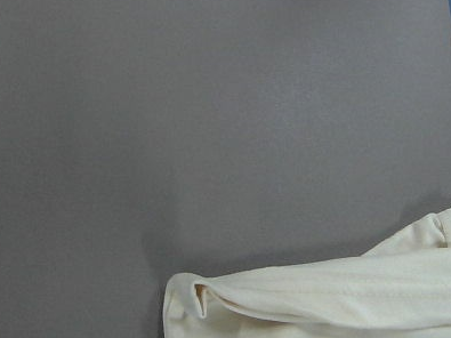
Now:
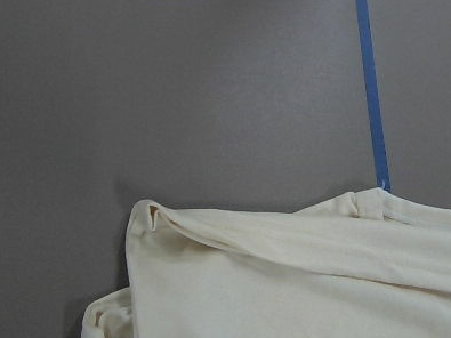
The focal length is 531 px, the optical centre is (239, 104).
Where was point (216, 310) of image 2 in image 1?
out of view
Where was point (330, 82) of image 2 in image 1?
[424, 87]
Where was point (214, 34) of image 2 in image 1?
[286, 27]
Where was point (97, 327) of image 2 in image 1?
out of view
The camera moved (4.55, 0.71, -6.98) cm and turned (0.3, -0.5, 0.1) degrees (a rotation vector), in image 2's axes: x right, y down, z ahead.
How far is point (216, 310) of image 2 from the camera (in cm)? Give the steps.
Match in image 1: out of view, so can't triangulate
Estimated depth ≈ 29.9 cm
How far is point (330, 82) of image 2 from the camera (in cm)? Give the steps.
Match in image 1: (424, 87)
Lens distortion: small
Without the rotation = (424, 87) rotated by (-0.3, 0.5, -0.1) degrees = (429, 89)
Shift in x = 429 − 330 = 99 px
Pixels from centre = 429 − 239 = 190 px
Depth = (focal length × move right − pixels from centre × move ahead) / shift = (531 × 4.55 − 190 × (-6.98)) / 99 = (2416.05 − (-1326.2)) / 99 = 3742.25 / 99 = 37.8 cm
